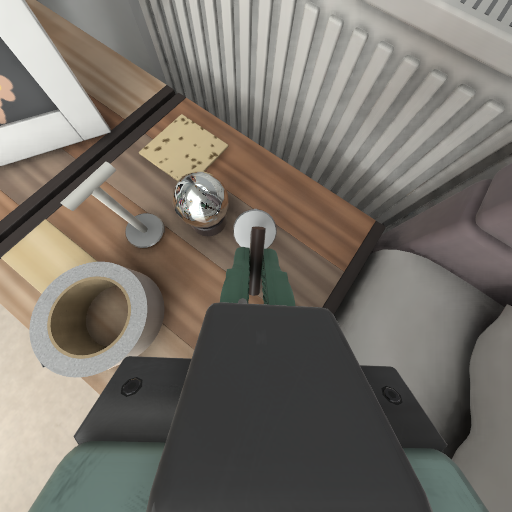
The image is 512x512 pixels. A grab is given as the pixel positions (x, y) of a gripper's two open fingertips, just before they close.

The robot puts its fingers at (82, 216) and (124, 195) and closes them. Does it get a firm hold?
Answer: No

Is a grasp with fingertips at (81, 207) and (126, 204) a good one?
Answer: Yes

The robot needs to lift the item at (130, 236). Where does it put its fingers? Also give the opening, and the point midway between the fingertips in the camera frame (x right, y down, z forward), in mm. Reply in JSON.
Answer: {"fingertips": [[78, 227], [136, 176]], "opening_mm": 75, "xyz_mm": [-149, -56, 206]}

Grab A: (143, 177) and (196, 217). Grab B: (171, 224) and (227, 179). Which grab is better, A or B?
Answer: B

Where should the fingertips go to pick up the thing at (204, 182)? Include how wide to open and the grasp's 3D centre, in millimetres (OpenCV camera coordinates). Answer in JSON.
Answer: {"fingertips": [[167, 215], [236, 192]], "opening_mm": 84, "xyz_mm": [-63, -62, 241]}

